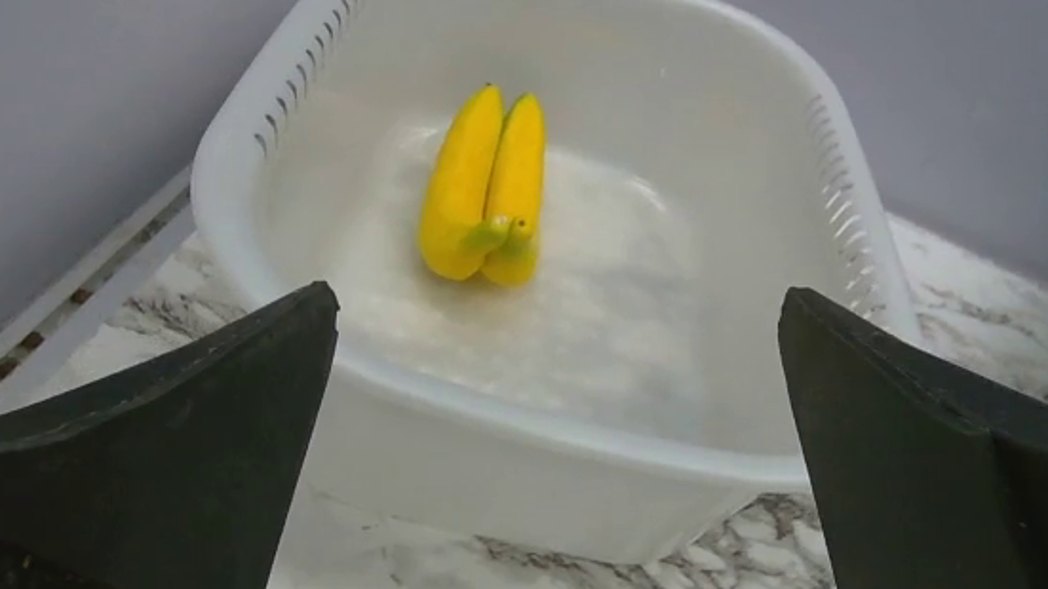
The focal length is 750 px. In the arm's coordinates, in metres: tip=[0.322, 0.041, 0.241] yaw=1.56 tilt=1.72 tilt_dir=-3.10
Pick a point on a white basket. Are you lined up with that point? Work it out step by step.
White basket: pixel (453, 434)
Going straight down, the gripper lands: below the image
Offset right in the image ≈ -0.001 m
Offset up in the image ≈ 0.037 m
Image right, in the arm's axes = (cos(yaw), sin(yaw)) = (cos(1.56), sin(1.56)) = (0.011, 1.000)
Image up, in the arm's axes = (-sin(yaw), cos(yaw)) = (-1.000, 0.011)
Move = offset right × image right + offset up × image up = -0.001 × (0.011, 1.000) + 0.037 × (-1.000, 0.011) = (-0.037, -0.001) m
Goal = tip + move = (0.322, 0.041) + (-0.037, -0.001) = (0.285, 0.040) m
Distance to move = √((-0.037)² + (-0.001)²) = 0.037 m
Lined up (within 0.02 m)? 0.037 ≥ 0.02, so no
